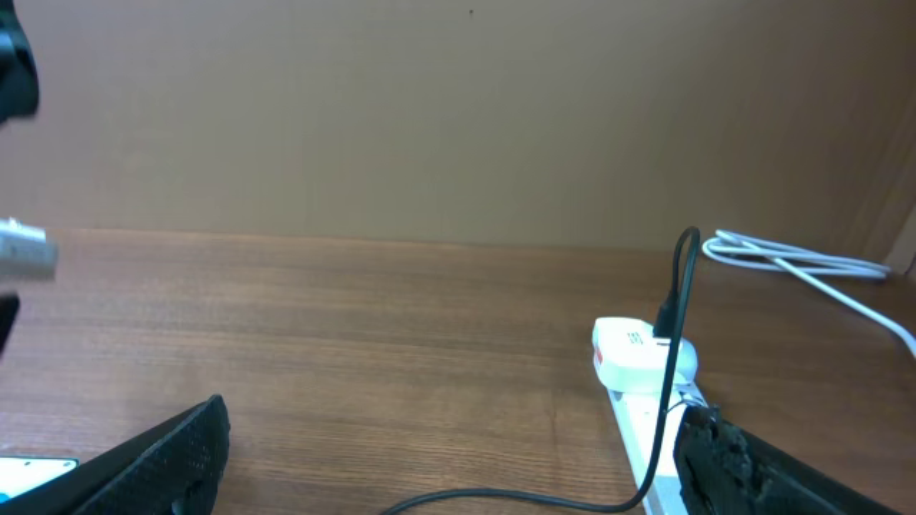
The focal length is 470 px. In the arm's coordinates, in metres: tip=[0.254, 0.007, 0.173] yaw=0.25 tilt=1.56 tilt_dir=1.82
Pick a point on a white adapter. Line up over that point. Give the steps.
White adapter: at (26, 248)
Where the gripper would land: below the image
Error right in the image ≈ -0.249 m
Error up in the image ≈ 0.170 m
Image right, in the arm's axes = (cos(yaw), sin(yaw)) = (cos(0.25), sin(0.25)) = (0.969, 0.247)
Image up, in the arm's axes = (-sin(yaw), cos(yaw)) = (-0.247, 0.969)
Move = error right * image right + error up * image up = -0.249 * (0.969, 0.247) + 0.170 * (-0.247, 0.969) = (-0.283, 0.103) m
Target = tip + move = (0.254, 0.007) + (-0.283, 0.103) = (-0.029, 0.110) m
Distance to move = sqrt((-0.283)^2 + 0.103^2) = 0.301 m
Lined up to begin with (within 0.02 m)? 0.301 >= 0.02, so no
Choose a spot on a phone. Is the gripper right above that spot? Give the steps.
Phone: at (26, 472)
Where the gripper would land: below the image
Error right in the image ≈ -0.269 m
Error up in the image ≈ 0.133 m
Image right, in the arm's axes = (cos(yaw), sin(yaw)) = (cos(0.25), sin(0.25)) = (0.969, 0.247)
Image up, in the arm's axes = (-sin(yaw), cos(yaw)) = (-0.247, 0.969)
Move = error right * image right + error up * image up = -0.269 * (0.969, 0.247) + 0.133 * (-0.247, 0.969) = (-0.294, 0.062) m
Target = tip + move = (0.254, 0.007) + (-0.294, 0.062) = (-0.040, 0.069) m
Distance to move = sqrt((-0.294)^2 + 0.062^2) = 0.300 m
Lined up (within 0.02 m)? 0.300 >= 0.02, so no
